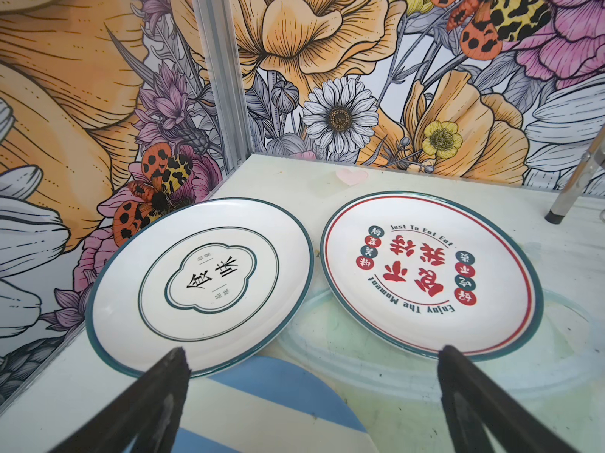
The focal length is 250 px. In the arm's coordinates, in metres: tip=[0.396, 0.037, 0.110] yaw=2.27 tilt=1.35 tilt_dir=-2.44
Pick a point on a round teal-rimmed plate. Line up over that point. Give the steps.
Round teal-rimmed plate: at (430, 276)
Where the gripper would land: (317, 437)
Offset right in the picture ≈ 0.111 m
Offset up in the picture ≈ 0.118 m
Picture right, in the arm's axes = (cos(yaw), sin(yaw)) = (cos(2.27), sin(2.27)) = (-0.644, 0.765)
Picture up, in the arm's axes = (-sin(yaw), cos(yaw)) = (-0.765, -0.644)
Move = offset right × picture right + offset up × picture up = 0.111 × (-0.644, 0.765) + 0.118 × (-0.765, -0.644) = (-0.162, 0.009) m
Target = tip + move = (0.396, 0.037) + (-0.162, 0.009) = (0.234, 0.046) m
Distance to move = √((-0.162)² + 0.009²) = 0.162 m
Lined up before moving (within 0.02 m)? 0.162 ≥ 0.02, so no
